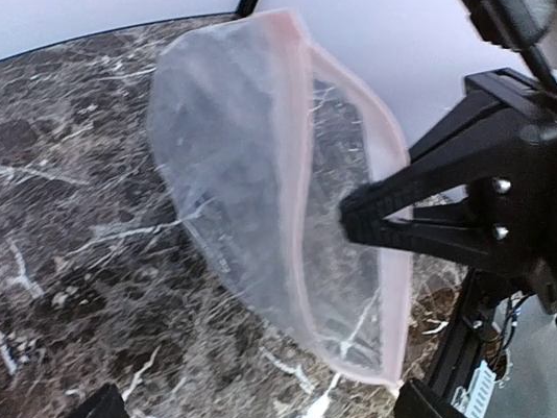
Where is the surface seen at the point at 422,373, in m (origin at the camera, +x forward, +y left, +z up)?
(0.383, -0.179, -0.199)

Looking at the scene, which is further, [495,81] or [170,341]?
[170,341]

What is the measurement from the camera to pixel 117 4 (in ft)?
1.67

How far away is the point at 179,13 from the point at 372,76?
0.42 m

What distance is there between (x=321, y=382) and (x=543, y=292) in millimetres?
268

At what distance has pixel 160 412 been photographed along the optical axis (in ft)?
0.83

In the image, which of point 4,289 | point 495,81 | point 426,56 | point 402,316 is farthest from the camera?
point 426,56

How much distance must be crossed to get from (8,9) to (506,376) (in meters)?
0.92

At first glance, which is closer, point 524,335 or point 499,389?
point 499,389

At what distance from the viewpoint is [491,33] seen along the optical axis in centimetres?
9.2

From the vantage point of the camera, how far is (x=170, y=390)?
266 millimetres

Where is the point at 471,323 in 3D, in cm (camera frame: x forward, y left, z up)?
(46.0, -28.8, -16.7)

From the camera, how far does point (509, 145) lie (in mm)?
97

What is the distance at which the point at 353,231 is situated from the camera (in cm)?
14.1

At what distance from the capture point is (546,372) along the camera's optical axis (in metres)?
0.49

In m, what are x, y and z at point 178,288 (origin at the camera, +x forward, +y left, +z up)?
(0.325, 0.094, -0.075)

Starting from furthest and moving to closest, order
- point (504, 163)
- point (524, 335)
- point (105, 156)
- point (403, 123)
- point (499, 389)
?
point (403, 123), point (524, 335), point (499, 389), point (105, 156), point (504, 163)

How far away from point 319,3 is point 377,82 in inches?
8.55

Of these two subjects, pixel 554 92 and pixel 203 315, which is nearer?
pixel 554 92

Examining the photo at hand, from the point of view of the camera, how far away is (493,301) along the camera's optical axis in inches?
19.50

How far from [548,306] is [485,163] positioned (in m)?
0.06

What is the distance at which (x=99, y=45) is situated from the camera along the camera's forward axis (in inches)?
18.96

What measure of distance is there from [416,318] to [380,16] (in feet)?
1.86
